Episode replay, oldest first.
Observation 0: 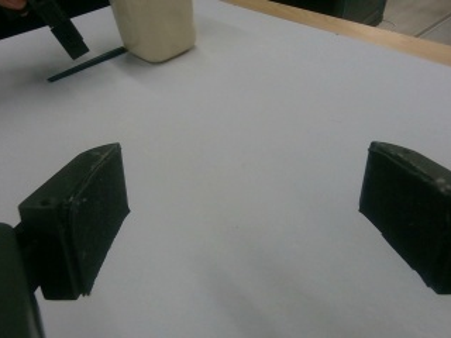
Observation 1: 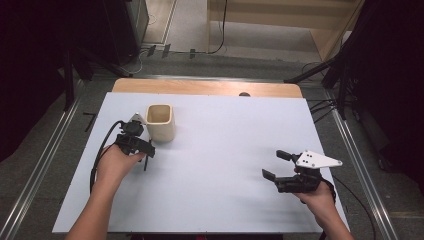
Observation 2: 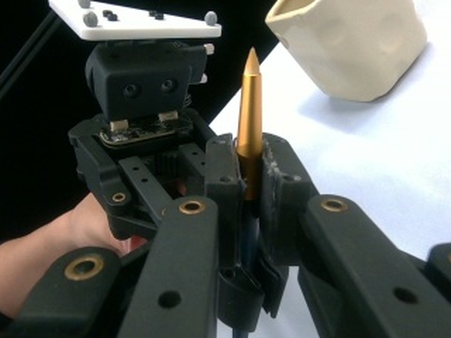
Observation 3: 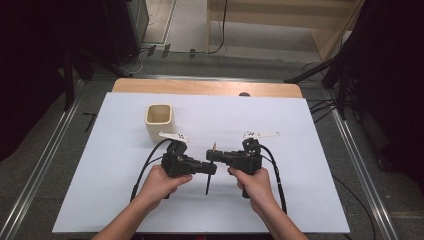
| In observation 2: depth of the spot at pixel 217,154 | 3.9 inches |
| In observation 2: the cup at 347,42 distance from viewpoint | 9.1 inches |
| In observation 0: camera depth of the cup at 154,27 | 13.9 inches |
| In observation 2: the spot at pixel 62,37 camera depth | 33.9 inches |
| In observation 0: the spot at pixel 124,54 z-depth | 16.5 inches |
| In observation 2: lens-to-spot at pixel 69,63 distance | 35.0 inches |
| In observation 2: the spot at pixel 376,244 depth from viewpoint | 2.4 inches |
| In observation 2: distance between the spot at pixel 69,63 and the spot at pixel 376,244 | 39.8 inches |
